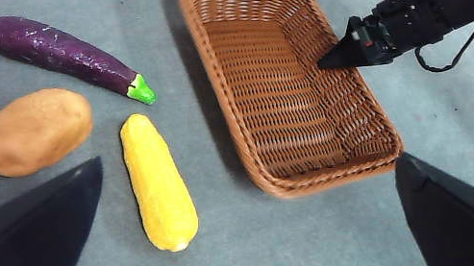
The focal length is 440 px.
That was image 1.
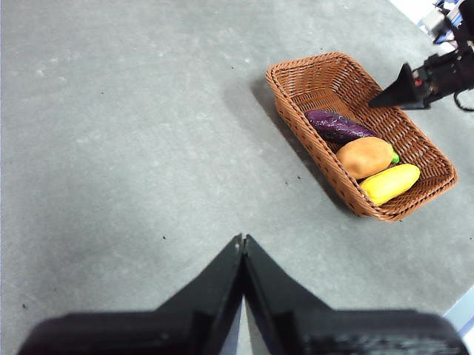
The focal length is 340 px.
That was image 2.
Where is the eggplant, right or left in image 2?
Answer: right
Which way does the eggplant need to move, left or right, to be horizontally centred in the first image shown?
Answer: right
